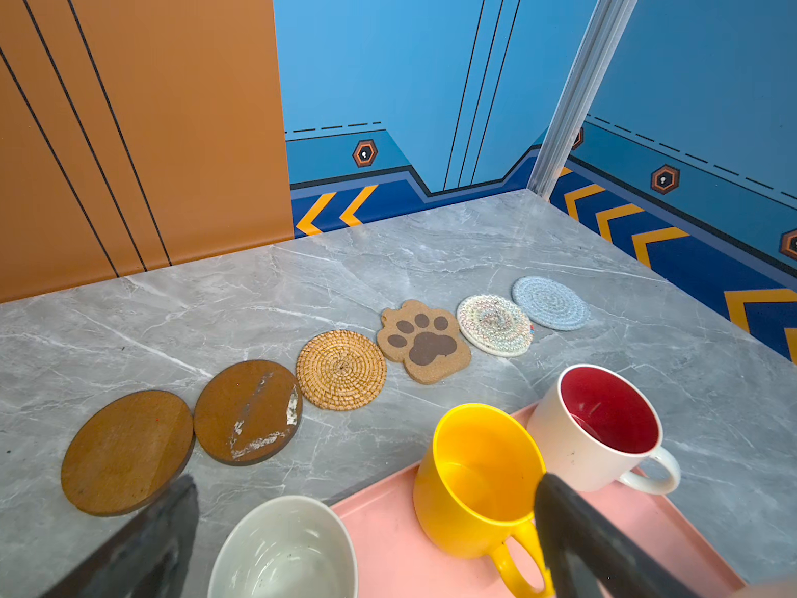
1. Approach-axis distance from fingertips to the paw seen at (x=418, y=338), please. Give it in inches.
12.3 inches.
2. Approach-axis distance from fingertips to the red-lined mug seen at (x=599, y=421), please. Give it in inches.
7.5 inches.
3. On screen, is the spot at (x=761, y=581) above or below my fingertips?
Below.
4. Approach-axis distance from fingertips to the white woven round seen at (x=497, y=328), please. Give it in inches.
13.3 inches.
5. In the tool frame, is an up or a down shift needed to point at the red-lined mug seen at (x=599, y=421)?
Down.
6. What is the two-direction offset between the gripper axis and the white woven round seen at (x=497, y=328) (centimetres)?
Right by 18.1 centimetres; down by 15.3 centimetres.
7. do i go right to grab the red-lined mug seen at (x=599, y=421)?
Yep.
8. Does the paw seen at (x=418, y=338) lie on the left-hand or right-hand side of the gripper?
Right.
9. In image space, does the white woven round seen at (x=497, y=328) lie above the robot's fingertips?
Yep.
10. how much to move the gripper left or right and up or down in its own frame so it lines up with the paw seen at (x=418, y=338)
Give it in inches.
Right by 2.8 inches; down by 6.0 inches.
